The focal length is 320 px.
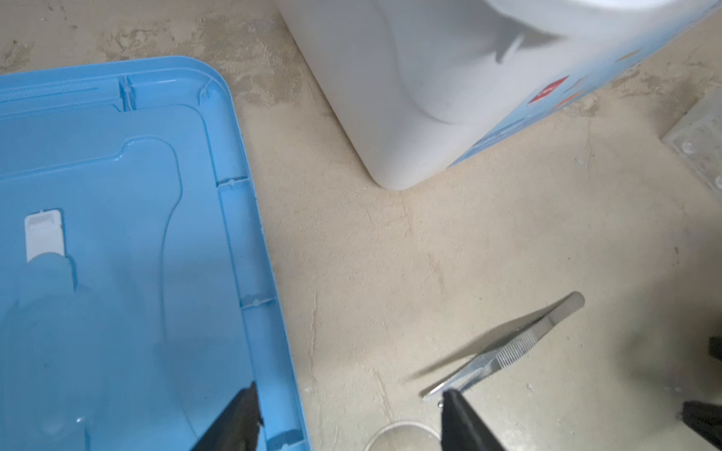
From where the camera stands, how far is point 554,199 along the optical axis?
26.3cm

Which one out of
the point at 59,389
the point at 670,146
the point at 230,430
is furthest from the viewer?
the point at 670,146

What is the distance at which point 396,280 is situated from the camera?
0.22 meters

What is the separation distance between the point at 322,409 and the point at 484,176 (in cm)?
19.4

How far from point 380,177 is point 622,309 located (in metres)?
0.20

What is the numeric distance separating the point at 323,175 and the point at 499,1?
0.566 ft

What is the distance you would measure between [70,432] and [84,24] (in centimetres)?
25.7

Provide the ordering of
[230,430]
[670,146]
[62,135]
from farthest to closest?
[670,146], [62,135], [230,430]

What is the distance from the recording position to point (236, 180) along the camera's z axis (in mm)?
215

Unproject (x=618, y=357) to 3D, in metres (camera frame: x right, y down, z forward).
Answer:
(0.182, 0.087, 0.237)

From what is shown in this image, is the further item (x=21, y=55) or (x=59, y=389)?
(x=21, y=55)

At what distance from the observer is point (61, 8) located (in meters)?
0.23

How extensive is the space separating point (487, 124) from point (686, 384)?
0.24 meters

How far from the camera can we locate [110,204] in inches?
7.72

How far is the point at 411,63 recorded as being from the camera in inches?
4.87

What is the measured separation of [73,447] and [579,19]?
260 mm

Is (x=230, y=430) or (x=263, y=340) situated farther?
(x=263, y=340)

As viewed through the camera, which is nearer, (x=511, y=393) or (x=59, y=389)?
(x=59, y=389)

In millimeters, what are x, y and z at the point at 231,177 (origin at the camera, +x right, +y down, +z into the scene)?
(-88, -30, 216)

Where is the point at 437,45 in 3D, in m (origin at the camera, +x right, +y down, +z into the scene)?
(0.025, -0.055, 0.107)

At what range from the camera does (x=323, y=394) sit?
195mm

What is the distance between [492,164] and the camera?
0.858 feet

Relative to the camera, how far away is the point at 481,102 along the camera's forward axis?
12.3 centimetres
